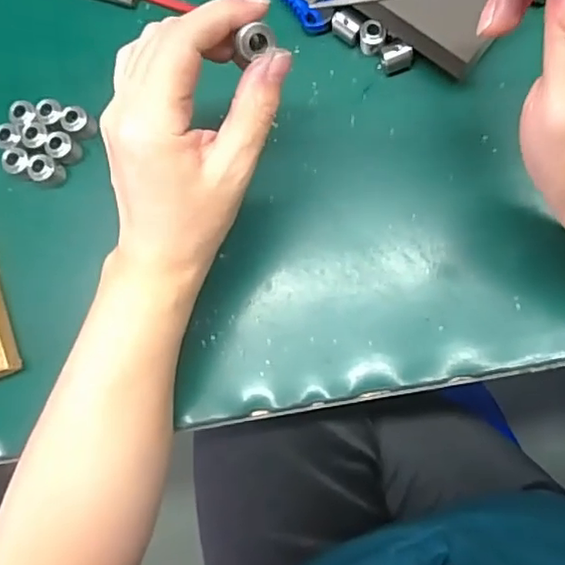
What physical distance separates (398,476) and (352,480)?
0.058 m

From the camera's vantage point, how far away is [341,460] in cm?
41.8

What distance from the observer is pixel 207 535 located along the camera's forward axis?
1.504ft

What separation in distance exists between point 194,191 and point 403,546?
0.636 ft

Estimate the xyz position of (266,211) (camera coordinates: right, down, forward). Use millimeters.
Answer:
(-7, -43, 360)

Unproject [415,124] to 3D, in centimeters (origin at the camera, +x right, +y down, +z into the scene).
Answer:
(8.3, -9.7, 35.2)

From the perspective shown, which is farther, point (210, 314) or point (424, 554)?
point (210, 314)

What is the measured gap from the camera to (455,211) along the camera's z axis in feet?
1.132

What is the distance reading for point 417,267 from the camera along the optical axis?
34.3cm

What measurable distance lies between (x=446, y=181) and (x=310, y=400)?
0.497 feet

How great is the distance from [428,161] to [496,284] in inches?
3.31

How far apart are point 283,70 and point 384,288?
147 millimetres

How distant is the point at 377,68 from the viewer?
35.9 centimetres

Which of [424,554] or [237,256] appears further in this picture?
[237,256]

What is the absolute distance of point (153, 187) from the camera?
0.256m

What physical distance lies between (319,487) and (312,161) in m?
0.220

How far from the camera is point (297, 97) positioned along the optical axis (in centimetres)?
36.5

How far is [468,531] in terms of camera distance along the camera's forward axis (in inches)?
10.87

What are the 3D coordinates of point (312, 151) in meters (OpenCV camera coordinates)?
(0.021, -0.081, 0.360)

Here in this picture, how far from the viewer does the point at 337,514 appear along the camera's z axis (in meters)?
0.416
